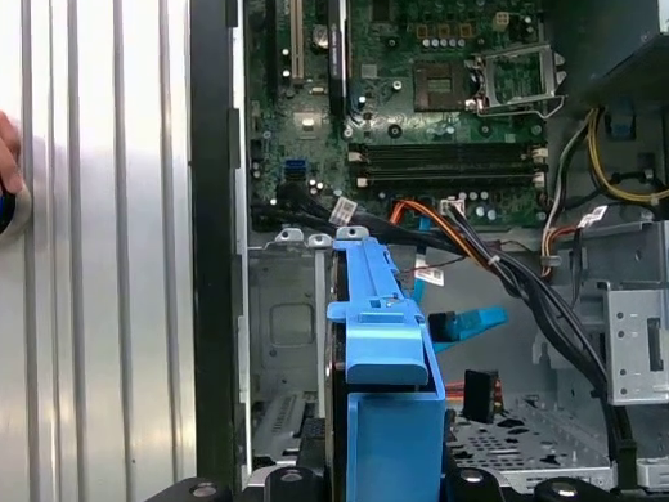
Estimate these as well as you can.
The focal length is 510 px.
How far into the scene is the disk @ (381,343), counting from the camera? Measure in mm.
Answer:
Roughly 108 mm from the viewpoint.
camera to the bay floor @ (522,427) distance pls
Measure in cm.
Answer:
About 37 cm.
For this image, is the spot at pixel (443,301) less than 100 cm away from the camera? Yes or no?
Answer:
Yes
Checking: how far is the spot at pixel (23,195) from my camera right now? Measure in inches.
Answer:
About 17 in from the camera.
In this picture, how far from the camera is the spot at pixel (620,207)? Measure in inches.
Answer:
The depth is 16 in.
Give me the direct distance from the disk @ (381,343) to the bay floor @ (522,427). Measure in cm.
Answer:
My estimate is 31 cm.
